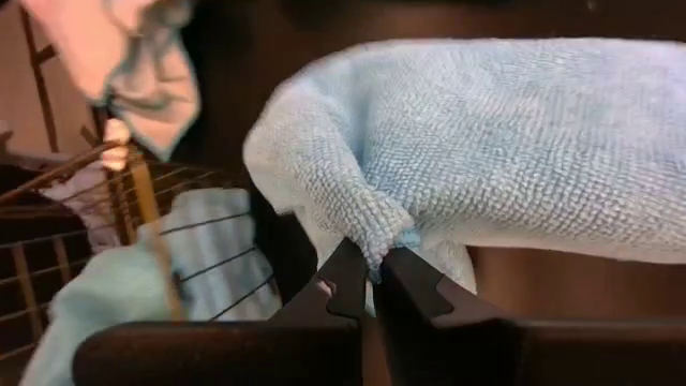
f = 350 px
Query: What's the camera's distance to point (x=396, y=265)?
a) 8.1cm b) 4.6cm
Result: a)
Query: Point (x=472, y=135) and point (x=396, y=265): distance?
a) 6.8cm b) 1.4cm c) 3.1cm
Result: a)
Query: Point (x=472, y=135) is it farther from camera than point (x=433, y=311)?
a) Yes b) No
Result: a)
